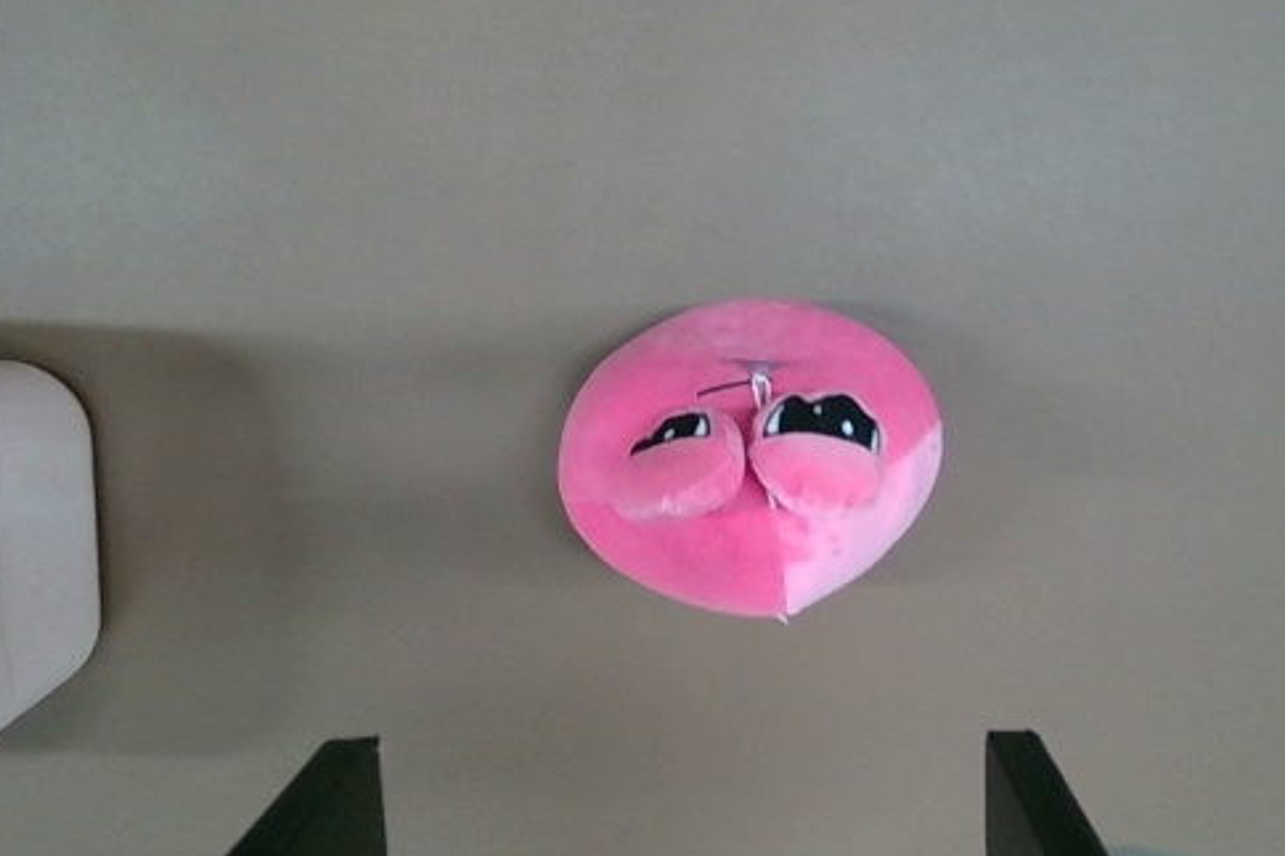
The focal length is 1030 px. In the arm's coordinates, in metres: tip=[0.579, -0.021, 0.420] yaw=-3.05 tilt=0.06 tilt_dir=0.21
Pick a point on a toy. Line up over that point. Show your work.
Toy: pixel (751, 451)
Where the gripper would land: (754, 450)
Gap right in the image ≈ -0.002 m
Gap up in the image ≈ -0.001 m
Image right, in the arm's axes = (cos(yaw), sin(yaw)) = (cos(-3.05), sin(-3.05)) = (-0.996, -0.091)
Image up, in the arm's axes = (-sin(yaw), cos(yaw)) = (0.091, -0.996)
Move = gap right · image right + gap up · image up = -0.002 · (-0.996, -0.091) + (-0.001) · (0.091, -0.996) = (0.002, 0.001) m
New position = tip + move = (0.579, -0.021) + (0.002, 0.001) = (0.581, -0.020) m
Length of the move = √(0.002² + 0.001²) = 0.002 m
Lined up before the move (within 0.02 m)? 0.002 < 0.02, so yes
